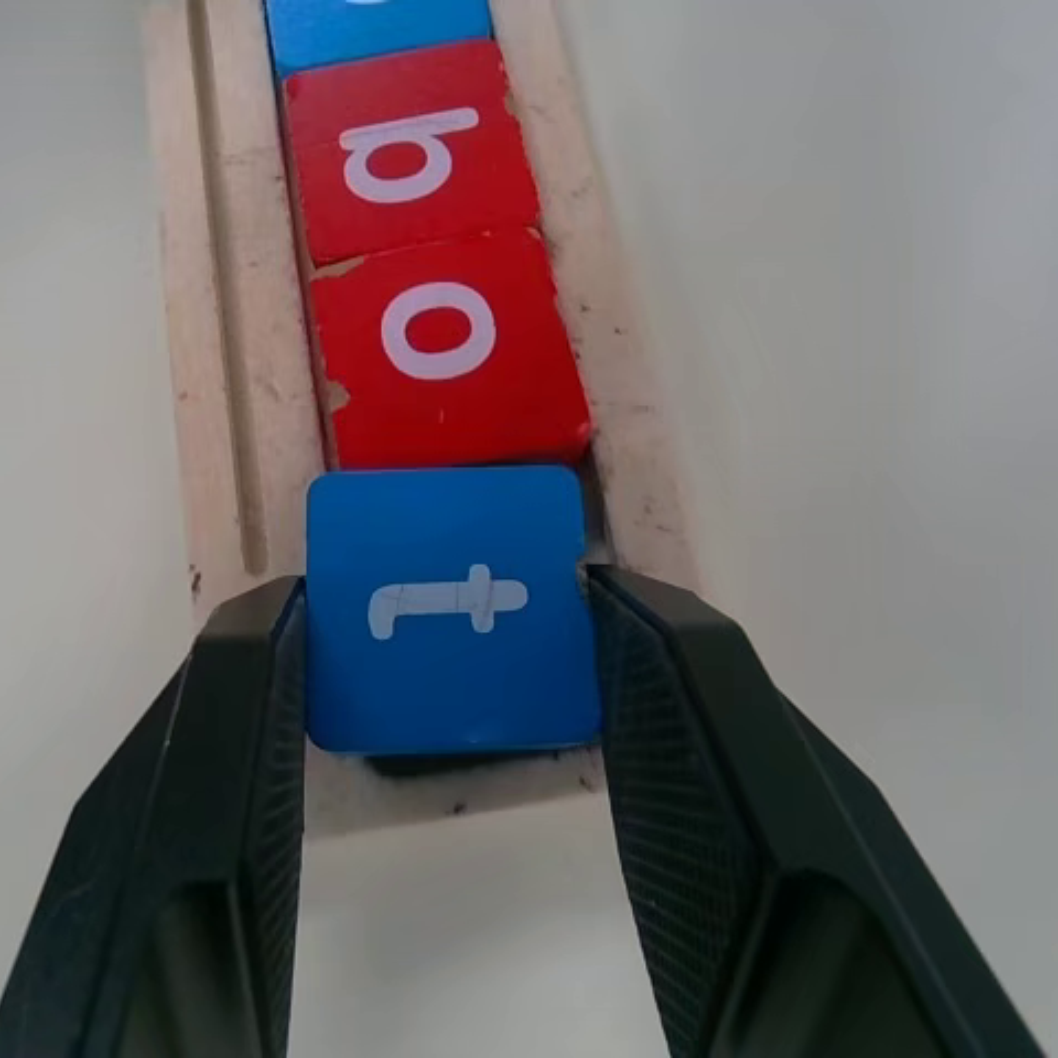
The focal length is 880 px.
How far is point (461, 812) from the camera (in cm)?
10.0
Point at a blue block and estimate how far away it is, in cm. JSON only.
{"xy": [448, 611], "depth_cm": 9.4}
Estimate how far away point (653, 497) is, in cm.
11.1
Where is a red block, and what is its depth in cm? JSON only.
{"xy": [404, 142], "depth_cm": 12.2}
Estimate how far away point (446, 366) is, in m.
0.112
